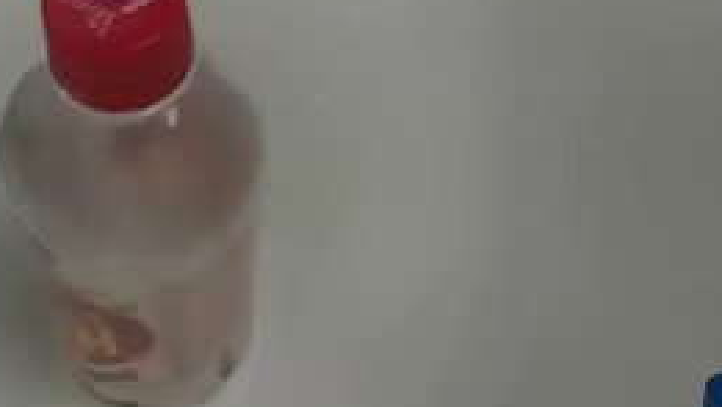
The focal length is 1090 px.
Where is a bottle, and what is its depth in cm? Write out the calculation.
Position in the image: (136, 184)
Edge pixels: (21, 217), (259, 136)
Span in pixels = √((259 − 21)² + (217 − 136)²) = 251 px
True span ≈ 6.3 cm
Depth = focal length × true span ÷ span in pixels = 1090 × 6.3 ÷ 251 = 27.4 cm
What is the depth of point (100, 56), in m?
0.219
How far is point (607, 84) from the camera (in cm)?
47.4
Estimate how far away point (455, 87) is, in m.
0.468
